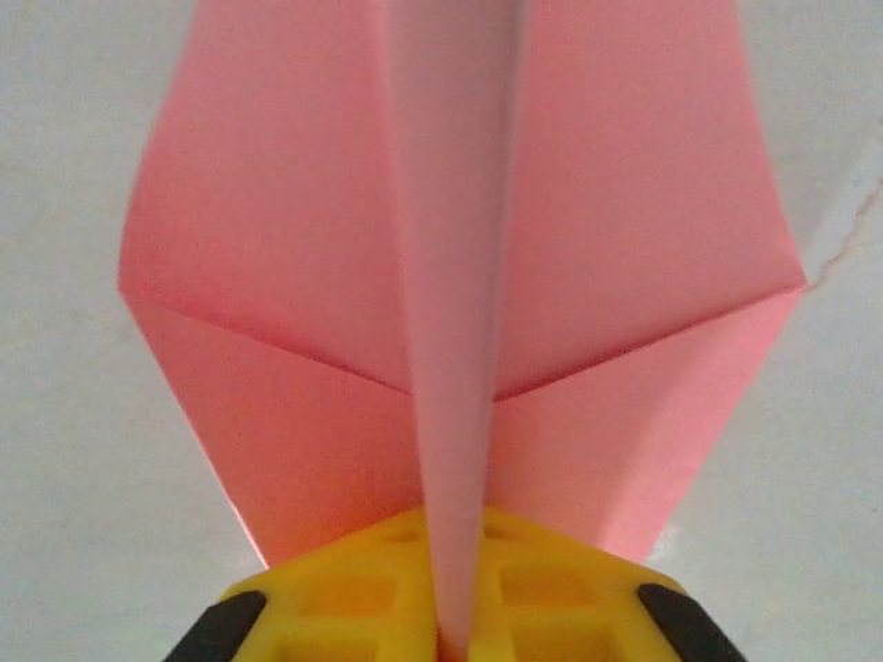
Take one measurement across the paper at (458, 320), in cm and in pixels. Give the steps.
True span ~ 10.3 cm
Edge pixels: (138, 320), (782, 320)
Span in the image = 782 - 138 = 644 px
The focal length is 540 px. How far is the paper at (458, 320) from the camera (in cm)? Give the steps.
Distance from the camera = focal length * true span / span in the image = 540 * 10.3 / 644 = 8.6 cm
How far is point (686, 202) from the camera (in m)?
0.08
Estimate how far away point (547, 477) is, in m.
0.09
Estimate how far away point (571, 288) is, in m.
0.09
